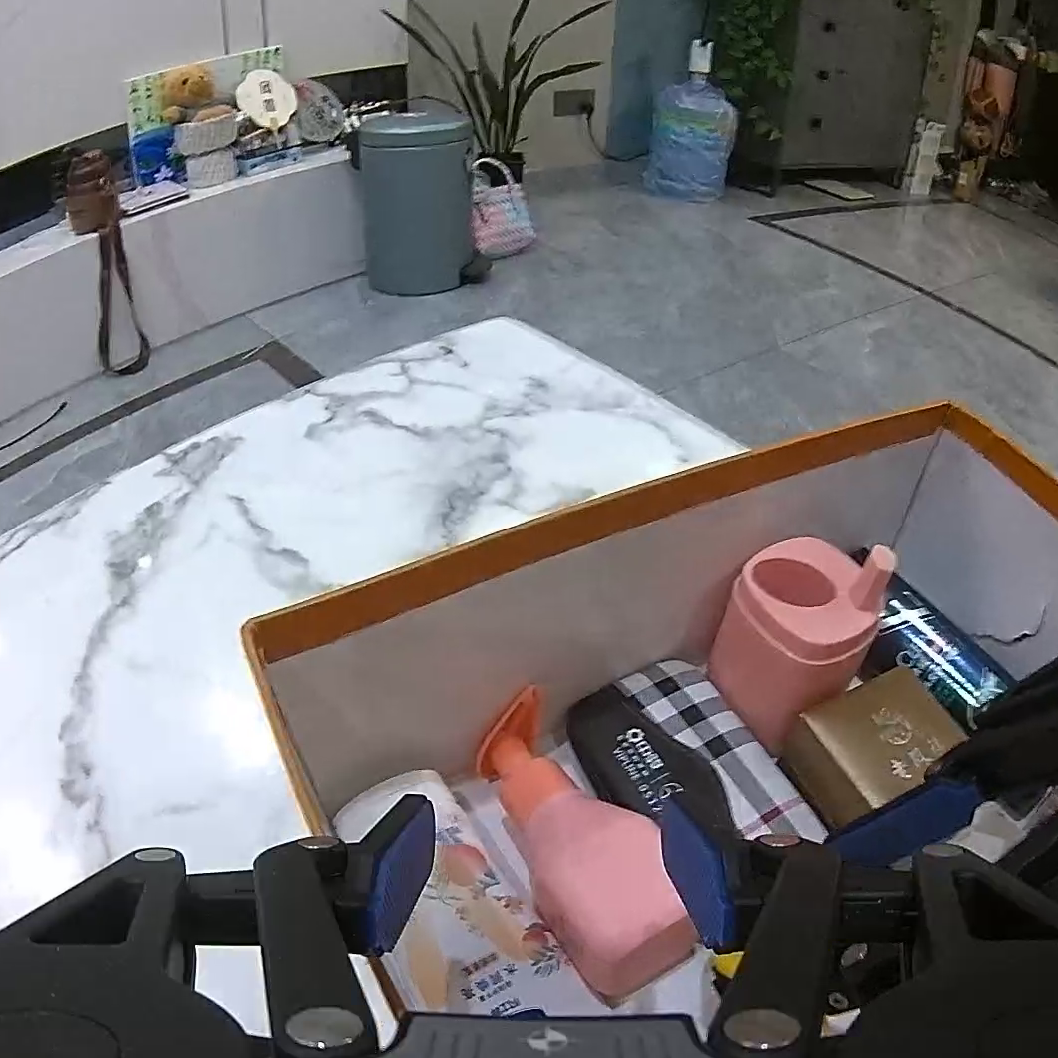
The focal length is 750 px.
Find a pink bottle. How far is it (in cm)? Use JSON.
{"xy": [794, 639], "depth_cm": 22.9}
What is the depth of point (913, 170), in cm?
260.4
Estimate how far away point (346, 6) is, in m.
1.273
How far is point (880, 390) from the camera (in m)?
1.324
